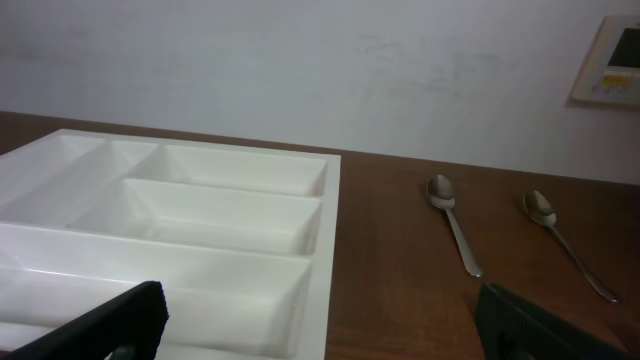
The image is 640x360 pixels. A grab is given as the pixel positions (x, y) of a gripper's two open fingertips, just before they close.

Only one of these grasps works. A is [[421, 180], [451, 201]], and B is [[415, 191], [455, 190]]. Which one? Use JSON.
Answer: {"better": "B", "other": "slips"}

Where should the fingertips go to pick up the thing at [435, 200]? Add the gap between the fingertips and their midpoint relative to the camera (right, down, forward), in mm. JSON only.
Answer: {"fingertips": [[411, 188], [465, 195]], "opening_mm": 81, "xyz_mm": [186, 20, 498]}

